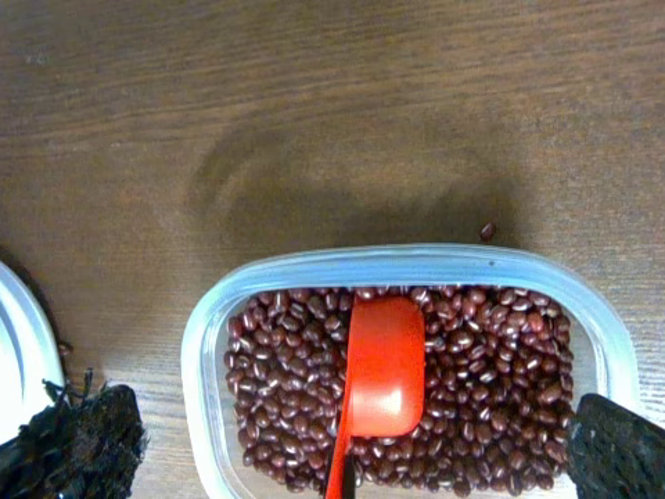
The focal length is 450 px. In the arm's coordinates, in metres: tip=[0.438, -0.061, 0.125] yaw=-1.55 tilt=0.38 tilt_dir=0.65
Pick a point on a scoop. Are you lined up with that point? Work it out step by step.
Scoop: pixel (387, 330)
Spot straight below the gripper: (407, 318)
Offset right in the image ≈ -0.006 m
Offset up in the image ≈ -0.004 m
Image right, in the arm's axes = (cos(yaw), sin(yaw)) = (cos(-1.55), sin(-1.55)) = (0.021, -1.000)
Image up, in the arm's axes = (-sin(yaw), cos(yaw)) = (1.000, 0.021)
Move = offset right × image right + offset up × image up = -0.006 × (0.021, -1.000) + (-0.004) × (1.000, 0.021) = (-0.004, 0.006) m
New position = tip + move = (0.438, -0.061) + (-0.004, 0.006) = (0.434, -0.055) m
Distance to move = √((-0.004)² + 0.006²) = 0.007 m
Lined up (within 0.02 m)? 0.007 < 0.02, so yes
